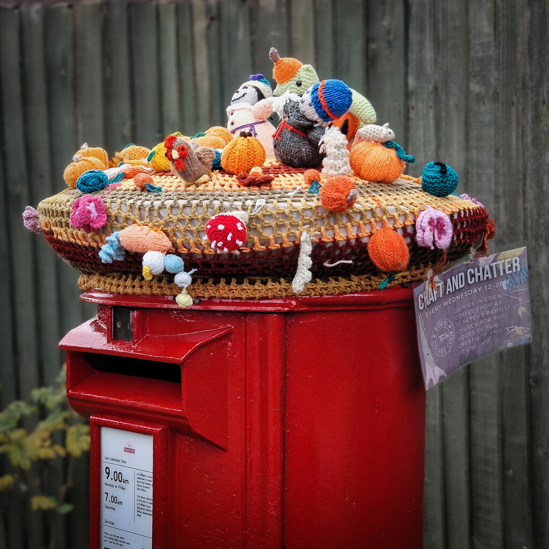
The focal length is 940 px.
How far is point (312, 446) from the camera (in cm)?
131.6
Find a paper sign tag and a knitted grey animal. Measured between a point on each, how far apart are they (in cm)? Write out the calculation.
Paper sign tag: pixel (472, 312), depth ≈ 140.6 cm
Knitted grey animal: pixel (297, 139), depth ≈ 131.7 cm
Difference in the image plane ≈ 36.1 cm
Depth difference = 140.6 − 131.7 = 8.9 cm
Distance = √(difference in the image plane² + depth difference²) = √(36.1² + 8.9²) = 37.2 cm
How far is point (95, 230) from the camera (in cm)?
127.6
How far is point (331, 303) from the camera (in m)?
1.29
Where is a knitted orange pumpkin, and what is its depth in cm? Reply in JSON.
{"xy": [375, 162], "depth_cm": 129.1}
